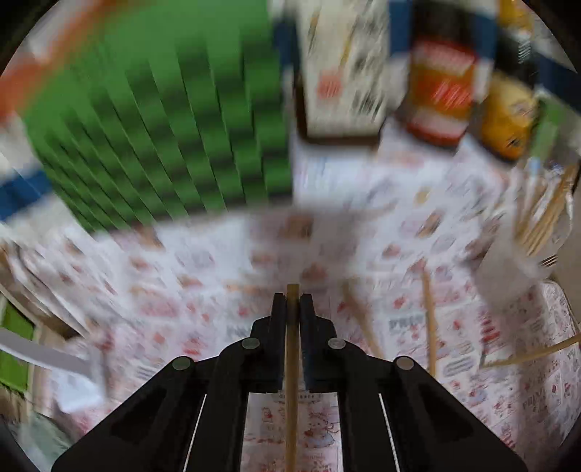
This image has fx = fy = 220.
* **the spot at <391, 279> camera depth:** 241 mm.
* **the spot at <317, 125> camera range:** 153 mm.
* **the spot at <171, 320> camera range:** 230 mm.
